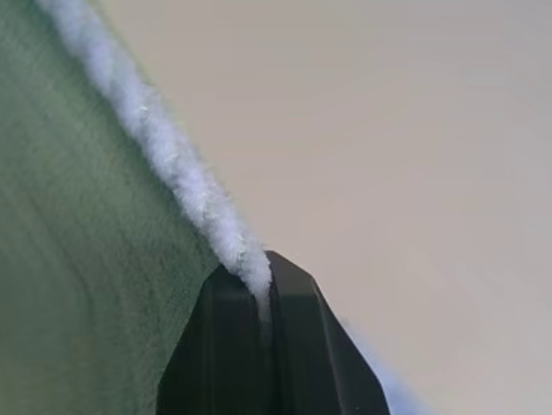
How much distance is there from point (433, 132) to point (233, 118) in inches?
5.78

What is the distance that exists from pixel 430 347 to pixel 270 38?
0.216m

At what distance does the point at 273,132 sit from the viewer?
1.189ft

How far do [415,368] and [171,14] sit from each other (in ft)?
0.845

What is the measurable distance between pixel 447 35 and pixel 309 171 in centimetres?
17.2

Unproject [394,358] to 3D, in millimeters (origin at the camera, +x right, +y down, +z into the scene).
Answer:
(68, 88, 349)

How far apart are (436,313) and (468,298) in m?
0.029

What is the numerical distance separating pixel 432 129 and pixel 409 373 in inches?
6.57

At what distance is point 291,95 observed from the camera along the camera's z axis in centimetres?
37.7

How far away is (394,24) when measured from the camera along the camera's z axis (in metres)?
0.434

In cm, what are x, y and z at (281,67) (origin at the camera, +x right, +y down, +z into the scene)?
(0.2, -8.8, 38.1)

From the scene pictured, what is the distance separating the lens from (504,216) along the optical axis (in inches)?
16.70

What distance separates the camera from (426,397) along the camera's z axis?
35.5 cm

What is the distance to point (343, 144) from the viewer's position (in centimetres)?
38.1

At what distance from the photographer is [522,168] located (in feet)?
1.465

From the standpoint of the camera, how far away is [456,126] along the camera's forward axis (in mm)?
429

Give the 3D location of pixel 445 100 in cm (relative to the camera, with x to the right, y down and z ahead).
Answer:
(11.7, -7.4, 43.2)

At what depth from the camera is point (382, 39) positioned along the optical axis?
16.72 inches
